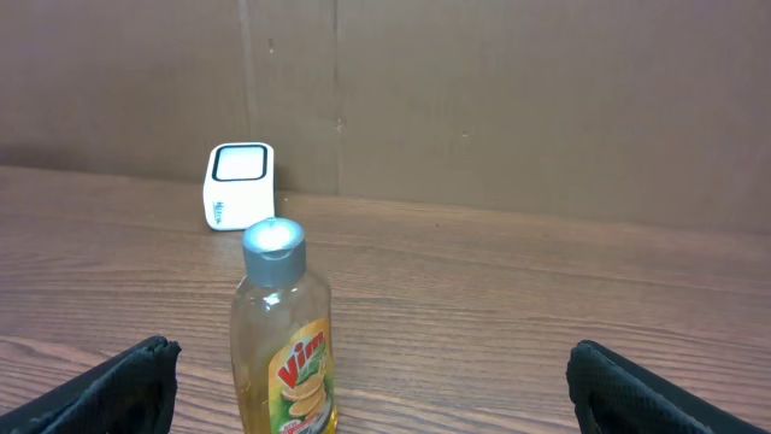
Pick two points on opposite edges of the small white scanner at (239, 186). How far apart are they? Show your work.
Actual span ≈ 8.8 cm
Edges: (204, 186), (272, 186)
Span in the image = 272 - 204 = 68 px
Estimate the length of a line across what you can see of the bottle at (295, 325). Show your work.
Actual span ≈ 5.3 cm
Edges: (231, 329), (330, 324)
Span in the image = sqrt((330 - 231)^2 + (329 - 324)^2) = 99 px
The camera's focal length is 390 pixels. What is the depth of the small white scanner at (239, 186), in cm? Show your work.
Depth = focal length * actual span / span in the image = 390 * 8.8 / 68 = 50.5 cm
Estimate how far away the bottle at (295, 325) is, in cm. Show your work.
Depth = focal length * actual span / span in the image = 390 * 5.3 / 99 = 20.9 cm
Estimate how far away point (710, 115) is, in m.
0.51
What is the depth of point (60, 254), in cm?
46.3
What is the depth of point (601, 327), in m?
0.38
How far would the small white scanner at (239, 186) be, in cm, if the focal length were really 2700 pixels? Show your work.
Depth = focal length * actual span / span in the image = 2700 * 8.8 / 68 = 349.4 cm
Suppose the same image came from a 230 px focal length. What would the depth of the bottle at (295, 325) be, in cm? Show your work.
Depth = focal length * actual span / span in the image = 230 * 5.3 / 99 = 12.3 cm
